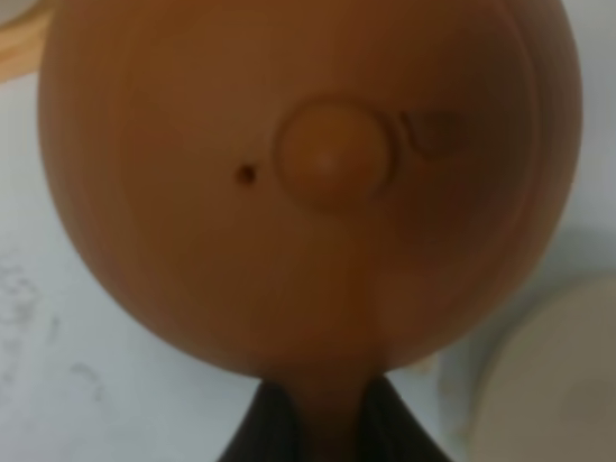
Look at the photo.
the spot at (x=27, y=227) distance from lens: 19.4cm
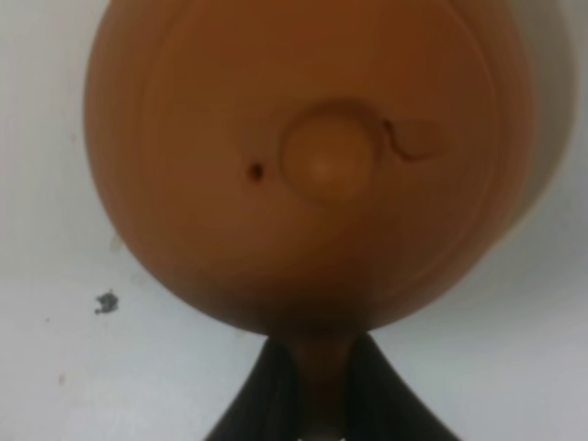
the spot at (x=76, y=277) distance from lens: 17.0cm
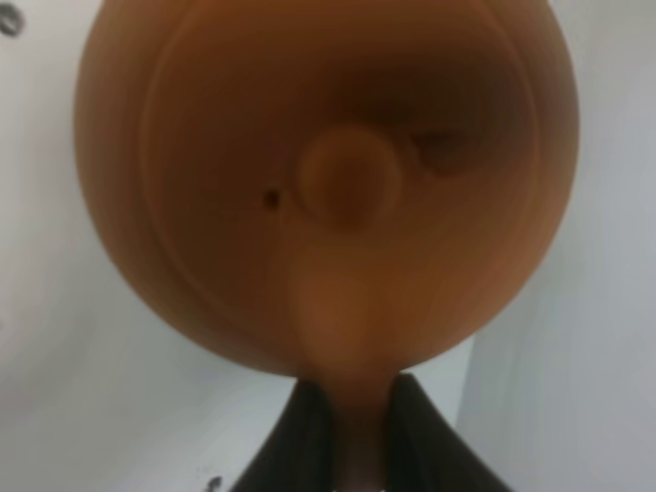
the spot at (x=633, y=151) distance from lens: 34.8cm
